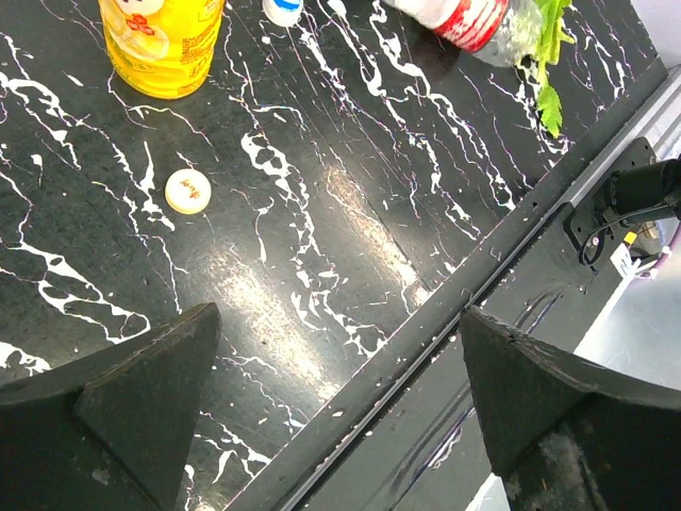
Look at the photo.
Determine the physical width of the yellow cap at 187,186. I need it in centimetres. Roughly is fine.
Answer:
Approximately 3 centimetres
